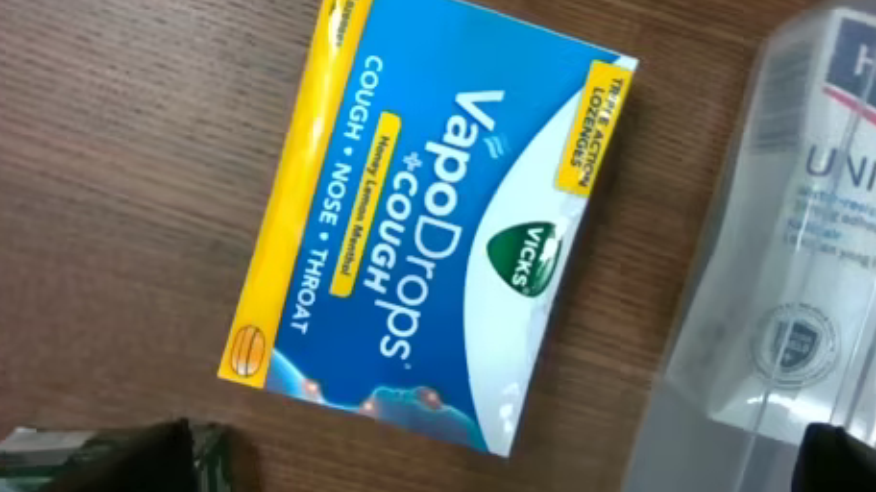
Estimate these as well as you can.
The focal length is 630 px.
If air were blown at the container seen at (802,341) from the outside inward toward the photo's middle, which way would the container seen at (802,341) be pushed, left or right?
A) right
B) left
=> B) left
Imagine wiping the image blank with a sideways stroke beginning at the left border. Does the container seen at (802,341) vanish ahead of the centre point?
A) yes
B) no
=> B) no
